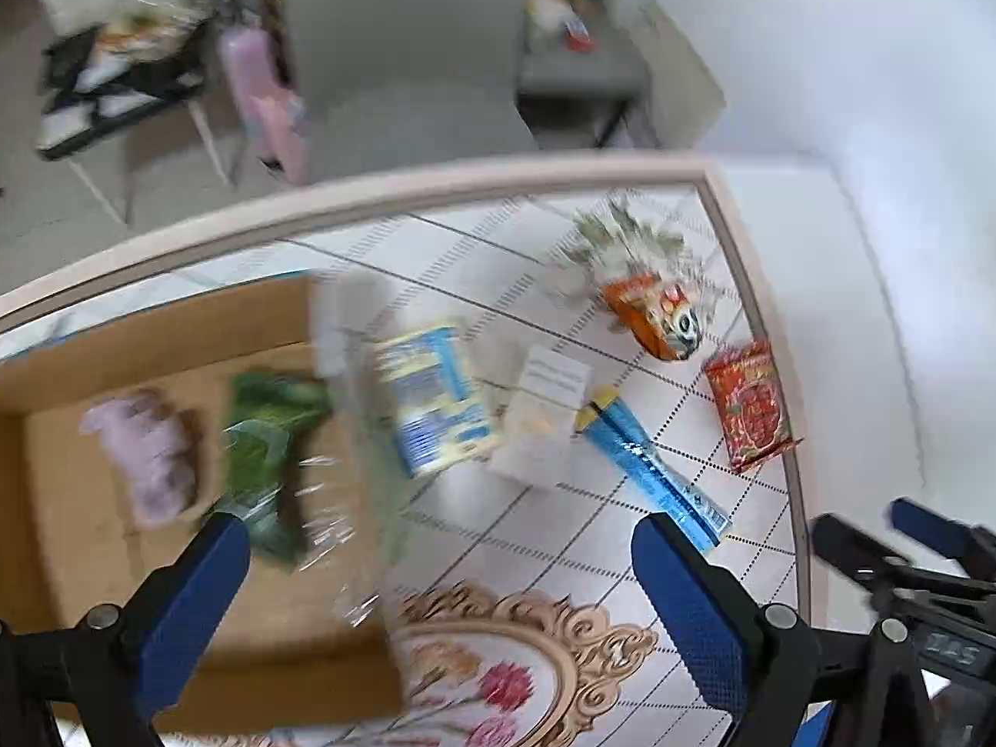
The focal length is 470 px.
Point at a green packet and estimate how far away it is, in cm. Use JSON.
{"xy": [274, 447], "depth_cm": 28.7}
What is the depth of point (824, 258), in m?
0.43
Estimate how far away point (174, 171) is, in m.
1.15
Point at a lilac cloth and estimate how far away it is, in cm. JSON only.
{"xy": [151, 455], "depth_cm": 28.4}
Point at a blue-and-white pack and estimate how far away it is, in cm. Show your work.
Location: (434, 401)
Endpoints: (407, 333), (455, 463)
Apparent size = √((455 − 407)² + (463 − 333)²) = 139 px
Actual size ≈ 9.3 cm
Depth = focal length × actual size / apparent size = 470 × 9.3 / 139 = 31.4 cm
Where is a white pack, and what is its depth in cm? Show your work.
Location: (538, 415)
Endpoints: (520, 481), (560, 354)
Apparent size = √((560 − 520)² + (481 − 354)²) = 133 px
Actual size ≈ 10.4 cm
Depth = focal length × actual size / apparent size = 470 × 10.4 / 133 = 36.8 cm
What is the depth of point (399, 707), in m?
0.21
